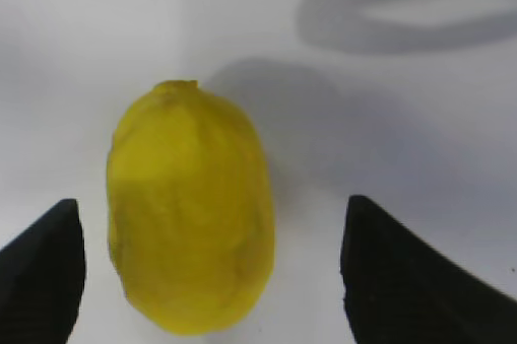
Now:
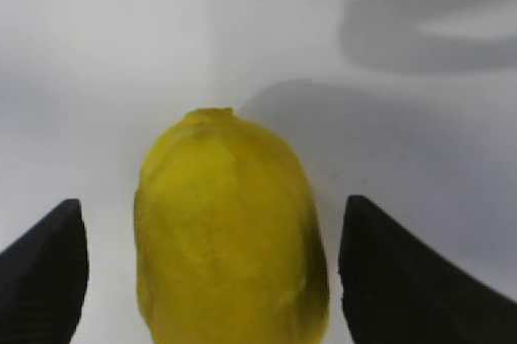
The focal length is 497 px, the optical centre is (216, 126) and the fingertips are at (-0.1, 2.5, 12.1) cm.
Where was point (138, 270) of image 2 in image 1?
[109, 219]
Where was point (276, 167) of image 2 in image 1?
[236, 133]
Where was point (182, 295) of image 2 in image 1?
[149, 241]
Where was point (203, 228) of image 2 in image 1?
[169, 183]
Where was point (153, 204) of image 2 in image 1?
[124, 164]
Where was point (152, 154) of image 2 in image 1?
[124, 120]
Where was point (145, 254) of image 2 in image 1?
[116, 207]
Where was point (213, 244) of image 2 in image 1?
[177, 196]
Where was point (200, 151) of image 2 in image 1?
[168, 118]
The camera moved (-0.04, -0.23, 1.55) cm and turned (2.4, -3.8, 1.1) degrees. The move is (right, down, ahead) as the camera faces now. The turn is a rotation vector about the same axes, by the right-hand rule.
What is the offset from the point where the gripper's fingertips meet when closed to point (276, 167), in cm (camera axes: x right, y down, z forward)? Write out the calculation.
Same point in image 1: (236, 133)
Lens distortion: small
With the camera's turn undone = (236, 133) rotated by (-2.4, 3.8, -1.1) degrees = (270, 153)
Parallax in y = 153 - 167 = -14 px
Pixels from centre = 153 - 126 = 27 px
Depth = (focal length · move down - pixels from centre · move ahead) / parallax = (497 · (-0.23) - 27 · 1.55) / (-14) = (-114.31 - 41.85) / (-14) = -156.16 / (-14) = 11.2 cm
Right of the camera = (x - centre x) · depth / focal length = (276 - 216) · 11.2 / 497 = 1.4 cm
Down from the camera = (y - centre y) · depth / focal length = (167 - 126) · 11.2 / 497 = 0.9 cm
From the fingertips = (right, down, depth) - fingertips = (1.4, 0.9, 11.2) - (-0.1, 2.5, 12.1) = (1.5, -1.6, -0.9) cm
Would the fingertips close on that exact spot? no
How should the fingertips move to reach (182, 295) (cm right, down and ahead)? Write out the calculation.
Same point in image 1: (149, 241)
Lens distortion: small
With the camera's turn undone = (149, 241) rotated by (-2.4, 3.8, -1.1) degrees = (184, 263)
Parallax in y = 263 - 295 = -32 px
Pixels from centre = 263 - 126 = 137 px
Depth = (focal length · move down - pixels from centre · move ahead) / parallax = (497 · (-0.23) - 137 · 1.55) / (-32) = (-114.31 - 212.35) / (-32) = -326.66 / (-32) = 10.2 cm
Right of the camera = (x - centre x) · depth / focal length = (182 - 216) · 10.2 / 497 = -0.7 cm
Down from the camera = (y - centre y) · depth / focal length = (295 - 126) · 10.2 / 497 = 3.5 cm
From the fingertips = (right, down, depth) - fingertips = (-0.7, 3.5, 10.2) - (-0.1, 2.5, 12.1) = (-0.6, 1.0, -1.9) cm
Would the fingertips close on that exact spot? yes
